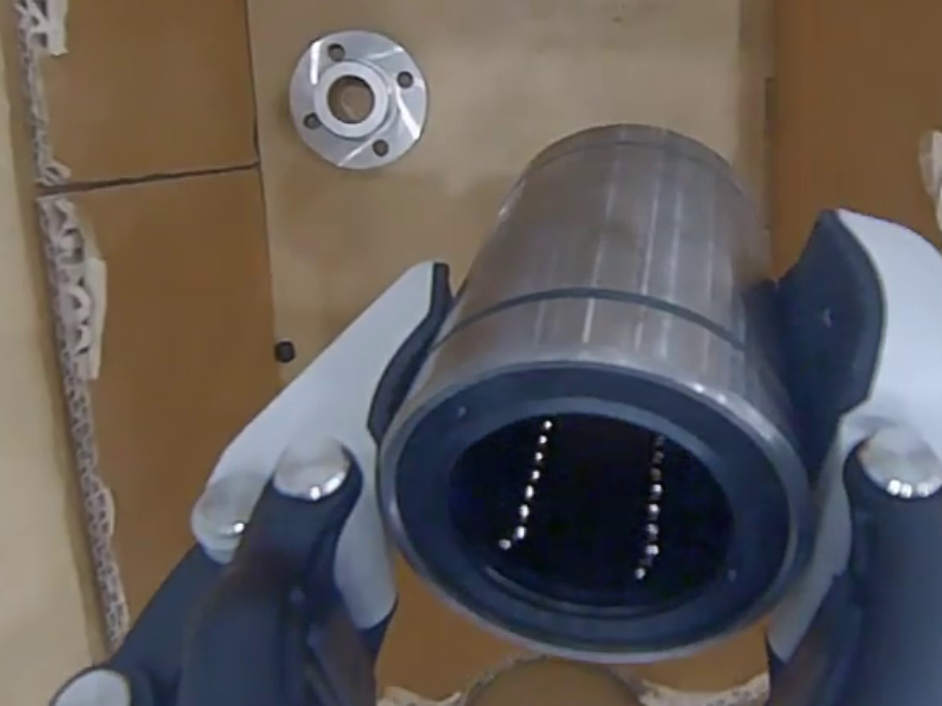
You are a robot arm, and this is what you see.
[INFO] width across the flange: 0.055 m
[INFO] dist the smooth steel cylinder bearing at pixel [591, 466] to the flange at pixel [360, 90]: 0.250 m
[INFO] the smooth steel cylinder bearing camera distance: 0.112 m
